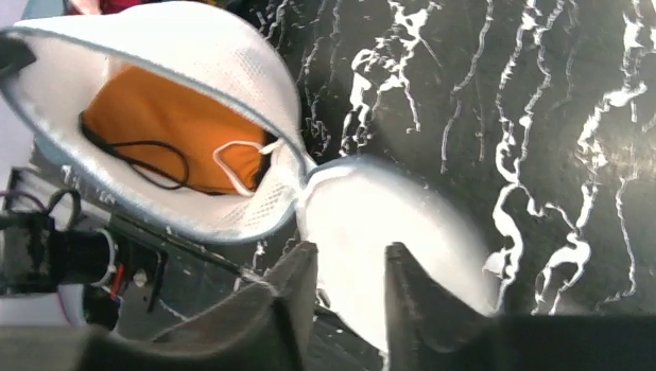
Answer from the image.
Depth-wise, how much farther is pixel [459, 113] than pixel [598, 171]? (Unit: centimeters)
6.0
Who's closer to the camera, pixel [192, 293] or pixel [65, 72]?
pixel [65, 72]
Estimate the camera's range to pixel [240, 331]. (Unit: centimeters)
7.6
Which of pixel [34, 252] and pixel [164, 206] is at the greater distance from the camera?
pixel [34, 252]
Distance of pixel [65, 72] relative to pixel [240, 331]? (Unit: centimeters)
28.4
